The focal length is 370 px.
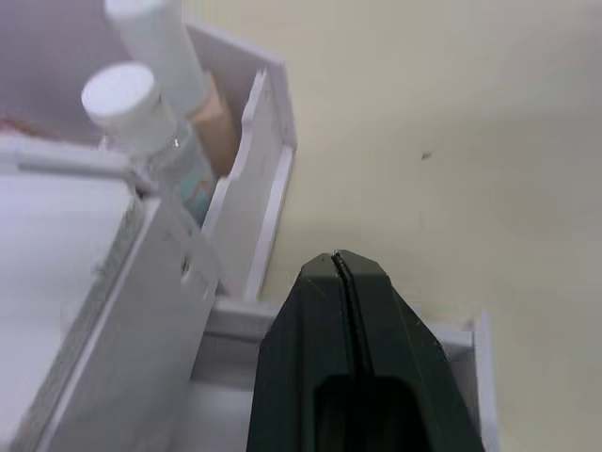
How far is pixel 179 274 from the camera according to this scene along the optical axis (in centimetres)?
9.7

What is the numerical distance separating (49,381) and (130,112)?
78 mm

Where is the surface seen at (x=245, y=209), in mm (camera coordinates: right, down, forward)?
(-25, -6, 167)

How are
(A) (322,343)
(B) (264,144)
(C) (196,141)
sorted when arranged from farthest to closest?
(B) (264,144)
(C) (196,141)
(A) (322,343)

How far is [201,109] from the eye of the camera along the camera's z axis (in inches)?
6.27

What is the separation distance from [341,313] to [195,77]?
0.410ft

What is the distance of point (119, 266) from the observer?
0.248 ft

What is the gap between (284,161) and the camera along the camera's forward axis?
0.21 metres

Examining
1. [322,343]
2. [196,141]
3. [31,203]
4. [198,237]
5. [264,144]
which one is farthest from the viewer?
[264,144]

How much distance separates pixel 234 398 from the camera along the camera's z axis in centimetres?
14.8

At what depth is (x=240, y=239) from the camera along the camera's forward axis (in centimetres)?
16.3

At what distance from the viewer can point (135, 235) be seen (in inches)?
3.12

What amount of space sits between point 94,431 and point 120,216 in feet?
0.14

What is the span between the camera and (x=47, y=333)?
6.8 cm

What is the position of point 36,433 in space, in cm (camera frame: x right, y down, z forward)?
(-4.5, 3.5, 6.1)

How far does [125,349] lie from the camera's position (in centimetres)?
7.9

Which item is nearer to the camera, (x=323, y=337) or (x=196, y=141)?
(x=323, y=337)

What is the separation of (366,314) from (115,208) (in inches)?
2.27

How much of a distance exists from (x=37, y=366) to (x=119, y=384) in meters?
0.02

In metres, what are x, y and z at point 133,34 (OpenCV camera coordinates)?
(-0.059, -0.065, 0.127)

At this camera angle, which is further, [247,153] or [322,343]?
[247,153]

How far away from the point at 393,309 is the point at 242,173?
107 millimetres

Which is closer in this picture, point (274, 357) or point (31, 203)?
point (274, 357)
